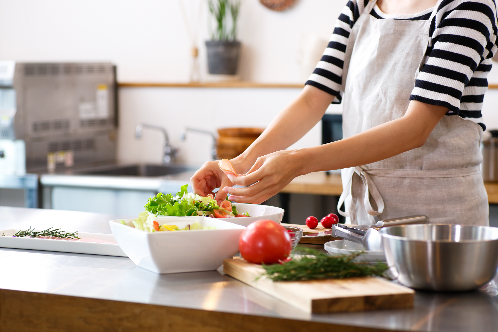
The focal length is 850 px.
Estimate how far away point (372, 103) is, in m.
1.765
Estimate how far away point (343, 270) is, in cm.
125.0
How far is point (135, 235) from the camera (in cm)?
132.2
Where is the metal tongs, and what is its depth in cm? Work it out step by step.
Position in the image: (371, 232)
Edges: (335, 236), (426, 221)
Apparent size = √((426 - 335)² + (236 - 221)²) = 92 px
Physical size ≈ 15.6 cm
Distance = focal length · physical size / apparent size = 850 · 15.6 / 92 = 144.1 cm
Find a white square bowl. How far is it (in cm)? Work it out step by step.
Position in the image: (178, 244)
Edges: (118, 243), (237, 243)
Apparent size = 237 - 118 = 119 px
Physical size ≈ 18.7 cm
Distance = focal length · physical size / apparent size = 850 · 18.7 / 119 = 133.6 cm
